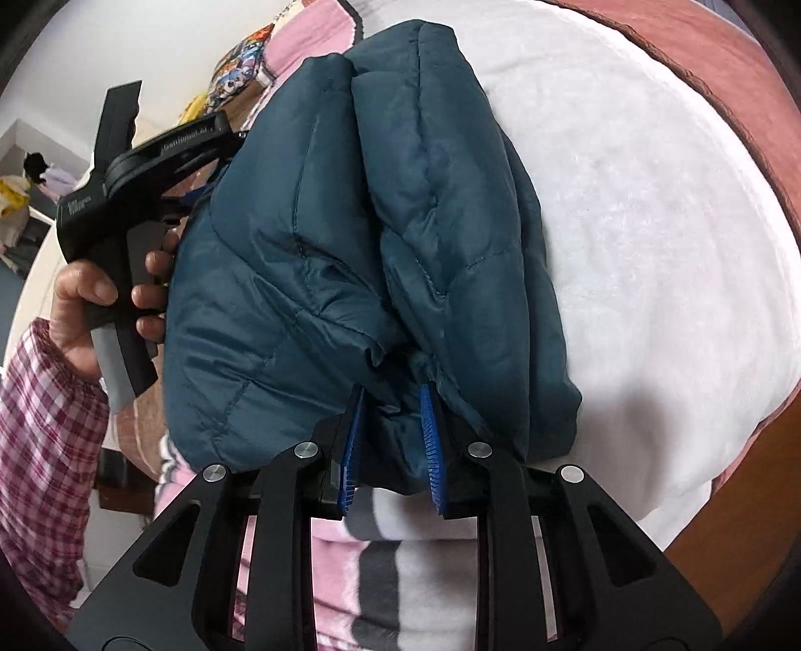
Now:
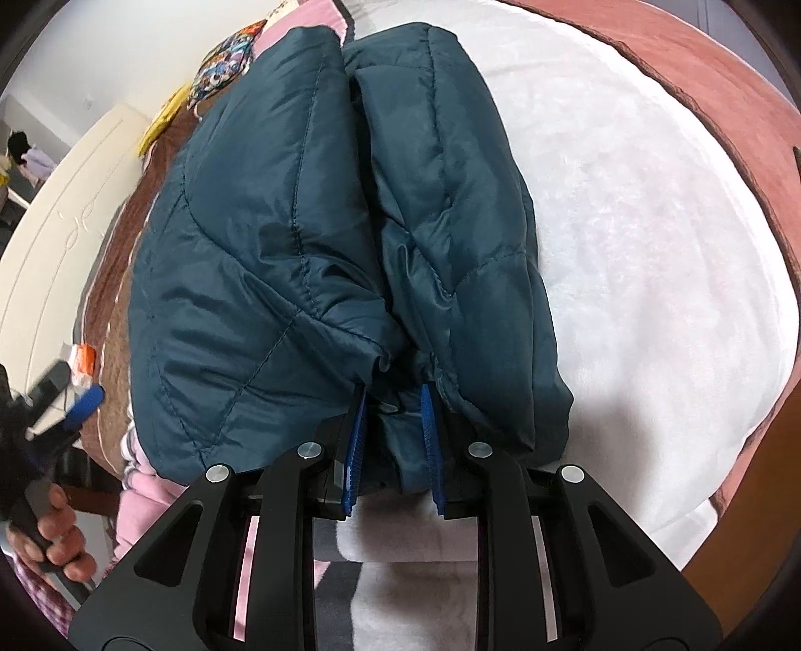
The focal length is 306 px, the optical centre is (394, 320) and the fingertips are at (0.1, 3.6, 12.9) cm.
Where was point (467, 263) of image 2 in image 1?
[456, 262]
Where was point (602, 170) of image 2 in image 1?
[612, 166]
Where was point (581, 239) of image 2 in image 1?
[592, 238]
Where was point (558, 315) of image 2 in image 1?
[569, 316]
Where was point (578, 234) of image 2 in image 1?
[589, 234]
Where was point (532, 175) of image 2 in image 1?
[542, 175]
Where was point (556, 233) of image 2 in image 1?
[567, 234]
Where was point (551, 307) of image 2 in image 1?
[561, 308]
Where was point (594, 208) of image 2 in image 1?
[606, 206]
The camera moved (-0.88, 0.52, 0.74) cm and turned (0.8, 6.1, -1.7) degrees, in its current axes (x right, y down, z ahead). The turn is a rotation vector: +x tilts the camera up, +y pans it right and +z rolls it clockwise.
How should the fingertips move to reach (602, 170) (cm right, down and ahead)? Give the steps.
Match in image 1: (612, 166)
Lens distortion: too large to triangulate
Estimated depth: about 14.3 cm
Right of the camera: about 13.2 cm
Down from the camera: about -9.6 cm
From the fingertips = (right, down, depth) - fingertips = (13.2, -9.6, 14.3) - (0.1, 3.6, 12.9) = (13.1, -13.2, 1.4) cm
Is that point where the fingertips would close? no
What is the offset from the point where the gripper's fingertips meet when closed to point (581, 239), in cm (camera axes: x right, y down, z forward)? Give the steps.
Match in image 1: (592, 238)
Lens distortion: too large to triangulate
Estimated depth: about 14.0 cm
Right of the camera: about 10.3 cm
Down from the camera: about -4.5 cm
From the fingertips = (right, down, depth) - fingertips = (10.3, -4.5, 14.0) - (0.1, 3.6, 12.9) = (10.2, -8.1, 1.1) cm
Is that point where the fingertips would close? no
